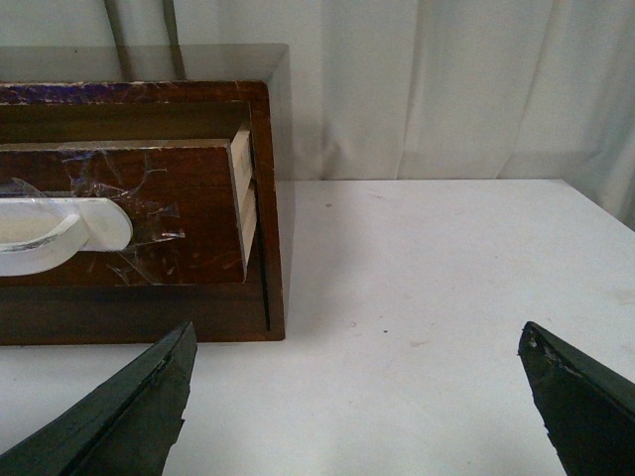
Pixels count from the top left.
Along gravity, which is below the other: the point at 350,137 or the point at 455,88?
the point at 350,137

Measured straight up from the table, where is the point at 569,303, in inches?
around 0.0 in

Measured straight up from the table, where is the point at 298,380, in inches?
around 0.0 in

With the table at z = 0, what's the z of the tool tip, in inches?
around 7.3 in

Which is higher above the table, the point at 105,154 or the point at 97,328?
the point at 105,154

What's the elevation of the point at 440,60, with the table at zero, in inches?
around 7.4 in

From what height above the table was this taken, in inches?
around 10.2 in

